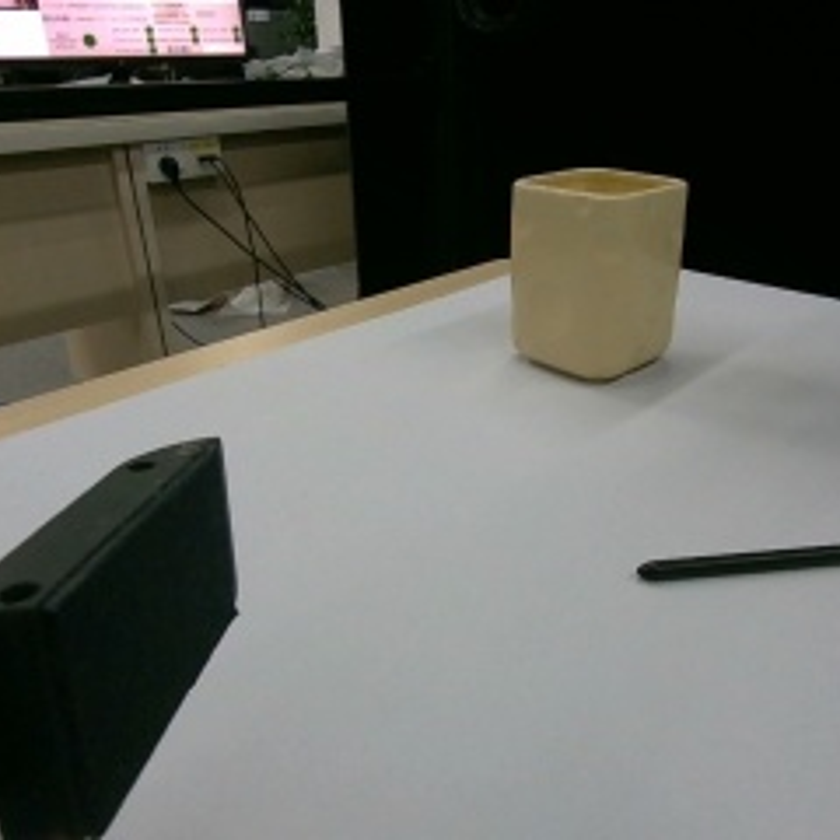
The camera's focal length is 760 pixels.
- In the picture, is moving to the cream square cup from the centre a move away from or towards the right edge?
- Towards.
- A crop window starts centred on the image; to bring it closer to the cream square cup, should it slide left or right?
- Right.
